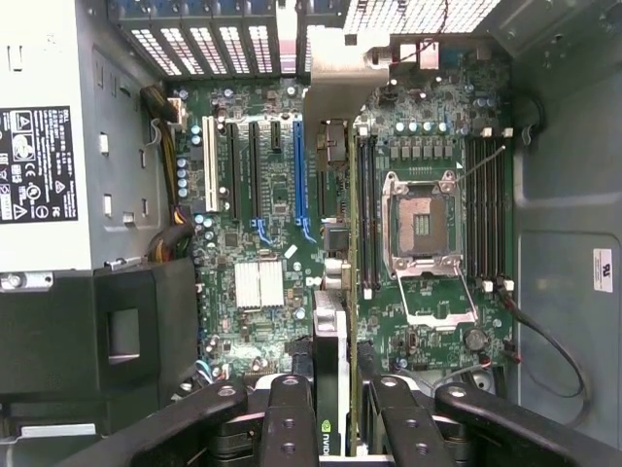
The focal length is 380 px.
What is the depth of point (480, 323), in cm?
37.5
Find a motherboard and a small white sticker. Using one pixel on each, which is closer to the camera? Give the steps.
Motherboard: pixel (268, 209), depth ≈ 36.2 cm
Small white sticker: pixel (604, 268), depth ≈ 26.6 cm
Depths: 26.6 < 36.2
Answer: small white sticker
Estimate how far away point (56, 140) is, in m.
0.213
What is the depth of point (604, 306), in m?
0.266
